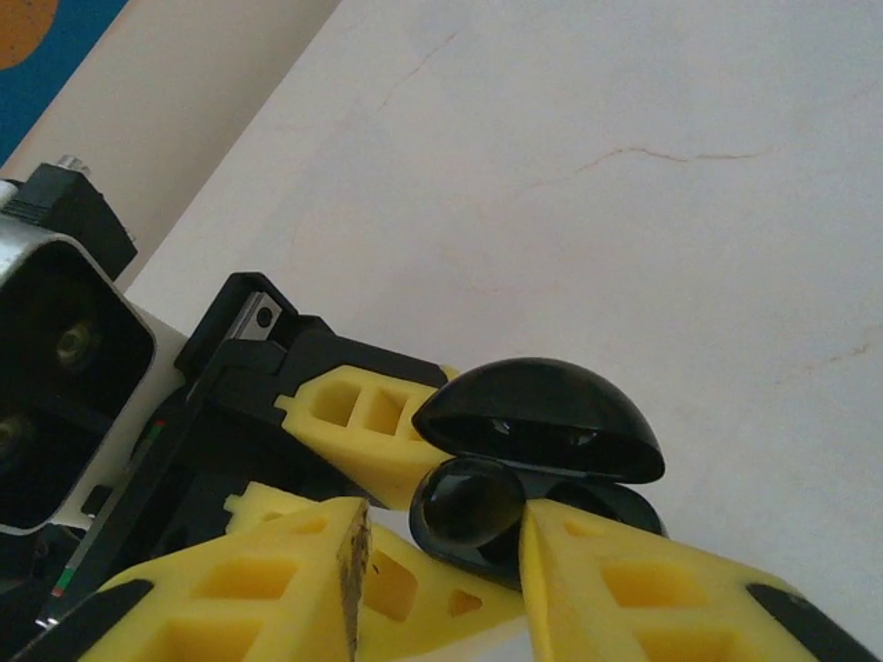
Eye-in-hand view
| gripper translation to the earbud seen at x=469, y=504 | Right by 4 millimeters, up by 2 millimeters, forward by 3 millimeters. |
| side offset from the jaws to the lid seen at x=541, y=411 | Right by 16 millimeters. |
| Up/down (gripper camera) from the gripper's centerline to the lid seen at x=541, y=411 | Up. |
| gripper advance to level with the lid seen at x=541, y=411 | 7 millimeters. |
